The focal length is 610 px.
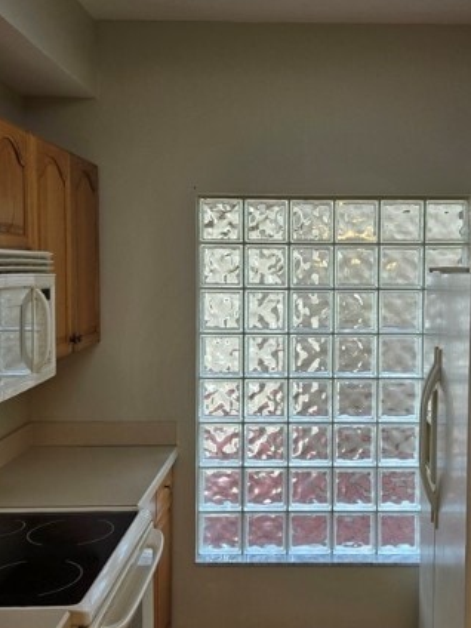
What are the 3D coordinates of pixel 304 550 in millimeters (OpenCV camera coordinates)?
(310, 1040, 2696)

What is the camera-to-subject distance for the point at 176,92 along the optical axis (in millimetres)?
2605

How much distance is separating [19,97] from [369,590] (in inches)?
101

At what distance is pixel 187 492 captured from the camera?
2.69m

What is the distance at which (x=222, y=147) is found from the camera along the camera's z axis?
2.60 metres

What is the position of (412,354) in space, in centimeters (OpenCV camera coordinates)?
(78, 18, 262)

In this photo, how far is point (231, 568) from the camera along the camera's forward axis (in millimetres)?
2678

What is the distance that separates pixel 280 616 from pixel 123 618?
1.32 m

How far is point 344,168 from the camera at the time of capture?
255 cm

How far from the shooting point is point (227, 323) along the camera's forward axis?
2702 millimetres

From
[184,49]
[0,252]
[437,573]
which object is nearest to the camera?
[0,252]

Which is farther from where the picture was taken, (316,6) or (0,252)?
(316,6)

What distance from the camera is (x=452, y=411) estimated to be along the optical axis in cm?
198

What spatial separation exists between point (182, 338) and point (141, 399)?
32 cm

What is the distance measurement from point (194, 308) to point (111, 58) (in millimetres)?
1115

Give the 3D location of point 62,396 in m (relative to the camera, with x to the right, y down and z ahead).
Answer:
(-0.73, 0.35, 2.72)

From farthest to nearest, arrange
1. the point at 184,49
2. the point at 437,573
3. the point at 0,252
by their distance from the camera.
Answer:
the point at 184,49 > the point at 437,573 > the point at 0,252

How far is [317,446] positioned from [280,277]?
0.76 metres

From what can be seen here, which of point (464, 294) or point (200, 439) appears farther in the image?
point (200, 439)

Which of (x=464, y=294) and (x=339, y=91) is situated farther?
(x=339, y=91)

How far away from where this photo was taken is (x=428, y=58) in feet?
8.14

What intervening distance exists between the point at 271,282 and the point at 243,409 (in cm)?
57

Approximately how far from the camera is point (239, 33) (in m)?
2.55
